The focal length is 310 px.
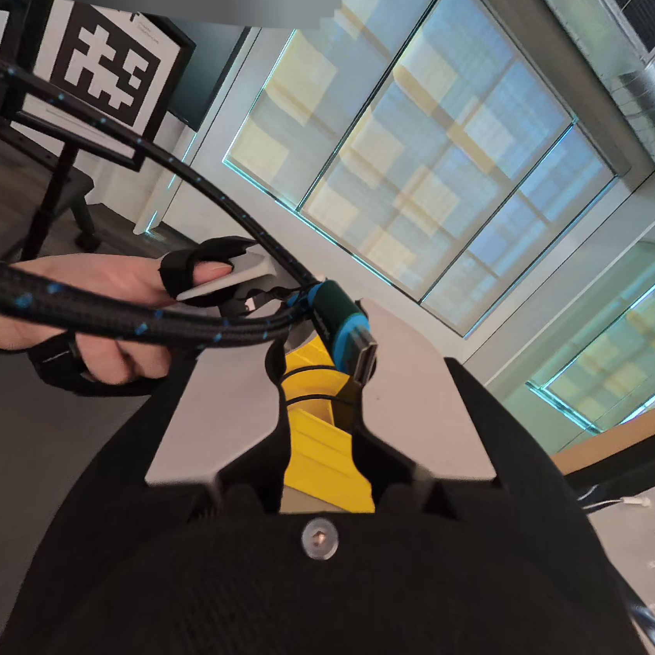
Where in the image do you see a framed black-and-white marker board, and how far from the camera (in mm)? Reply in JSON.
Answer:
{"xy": [105, 73], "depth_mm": 599}

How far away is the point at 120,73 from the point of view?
613 mm

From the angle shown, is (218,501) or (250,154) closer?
(218,501)

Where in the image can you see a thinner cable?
[202,186]

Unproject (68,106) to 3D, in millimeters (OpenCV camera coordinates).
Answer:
(-84, -71, 99)

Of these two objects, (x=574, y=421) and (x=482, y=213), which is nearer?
(x=482, y=213)

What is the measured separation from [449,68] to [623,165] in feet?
6.145

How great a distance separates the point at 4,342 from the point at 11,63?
16.2 cm

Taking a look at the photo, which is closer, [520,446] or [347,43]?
[520,446]

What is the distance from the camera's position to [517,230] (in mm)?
3084

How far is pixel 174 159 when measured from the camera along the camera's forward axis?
122 mm

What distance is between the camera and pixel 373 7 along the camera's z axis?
7.305 feet

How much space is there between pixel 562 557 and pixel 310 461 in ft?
0.969

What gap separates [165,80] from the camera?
666 millimetres

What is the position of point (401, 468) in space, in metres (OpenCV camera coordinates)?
(0.015, 0.030, 0.067)

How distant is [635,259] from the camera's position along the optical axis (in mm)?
2955

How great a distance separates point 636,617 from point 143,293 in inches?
18.47

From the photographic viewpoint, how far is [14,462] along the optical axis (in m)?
0.215

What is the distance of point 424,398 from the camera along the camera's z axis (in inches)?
3.22
